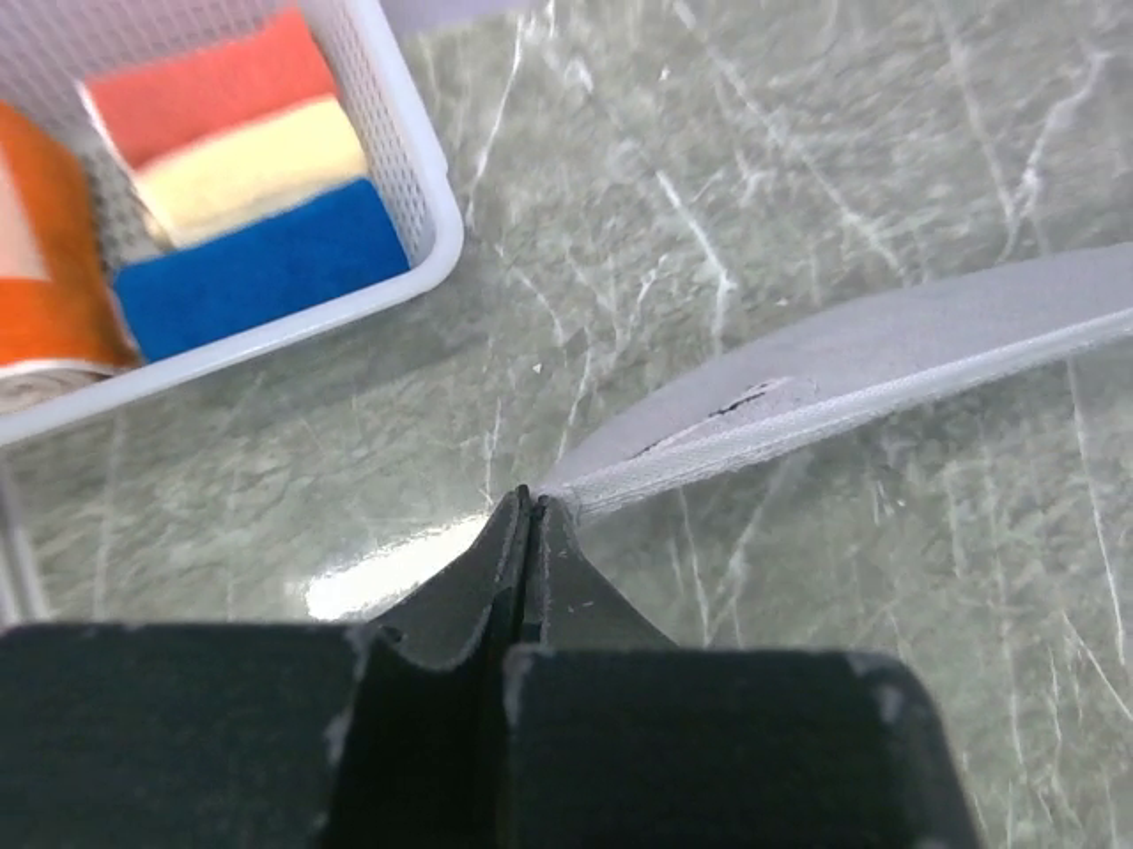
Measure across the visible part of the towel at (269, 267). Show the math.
True size ≈ 15.3 cm
Edges: (126, 321), (390, 223)
Size in pixels = √((390 − 126)² + (321 − 223)²) = 282 px
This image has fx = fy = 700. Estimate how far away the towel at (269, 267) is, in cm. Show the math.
Depth = focal length × true size ÷ size in pixels = 700 × 15.3 ÷ 282 = 38.0 cm
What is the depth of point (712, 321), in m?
0.477
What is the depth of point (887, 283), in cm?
49.5
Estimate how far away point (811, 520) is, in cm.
45.2
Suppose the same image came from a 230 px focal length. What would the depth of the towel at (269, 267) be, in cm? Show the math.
Depth = focal length × true size ÷ size in pixels = 230 × 15.3 ÷ 282 = 12.5 cm
